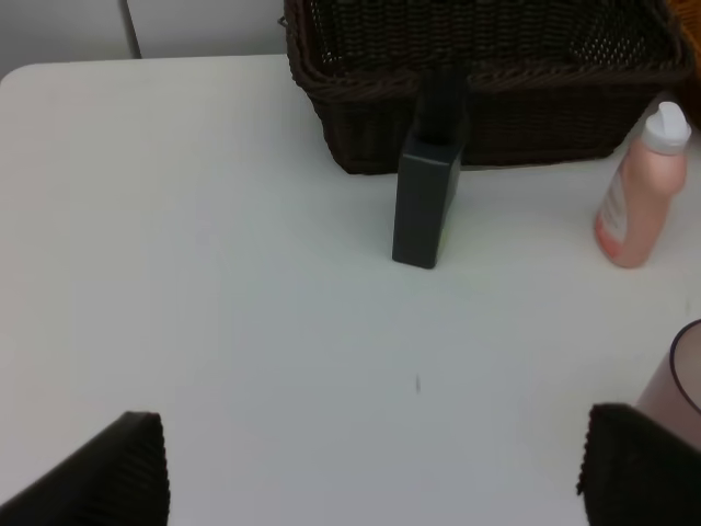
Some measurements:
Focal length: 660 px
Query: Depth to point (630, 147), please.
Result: Close to 0.442 m.
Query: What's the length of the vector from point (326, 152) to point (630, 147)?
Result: It's about 0.240 m.
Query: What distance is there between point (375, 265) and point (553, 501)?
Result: About 0.196 m, straight-line.
